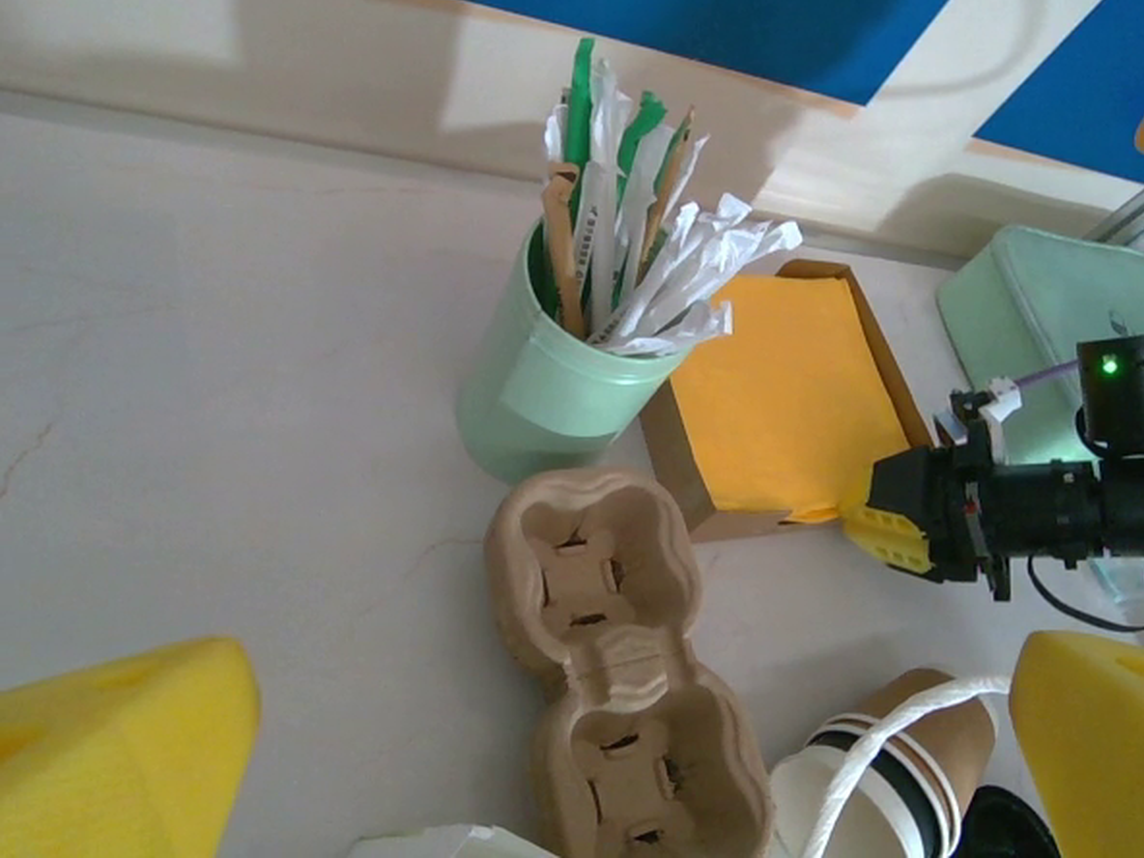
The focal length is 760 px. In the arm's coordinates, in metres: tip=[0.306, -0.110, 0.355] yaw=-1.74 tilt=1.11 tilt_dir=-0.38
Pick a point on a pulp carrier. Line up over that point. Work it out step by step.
Pulp carrier: pixel (609, 665)
Going straight down, the gripper lands at: (348, 857)
Error right in the image: about 0.098 m
Error up in the image: about 0.078 m
Image right, in the arm's axes = (cos(yaw), sin(yaw)) = (cos(-1.74), sin(-1.74)) = (-0.168, -0.986)
Image up, in the arm's axes = (-sin(yaw), cos(yaw)) = (0.986, -0.168)
Move = error right * image right + error up * image up = 0.098 * (-0.168, -0.986) + 0.078 * (0.986, -0.168) = (0.060, -0.110) m
Target = tip + move = (0.306, -0.110) + (0.060, -0.110) = (0.366, -0.220) m
Length of the move = sqrt(0.060^2 + (-0.110)^2) = 0.125 m
Lined up before the move (within 0.02 m)? 0.125 >= 0.02, so no
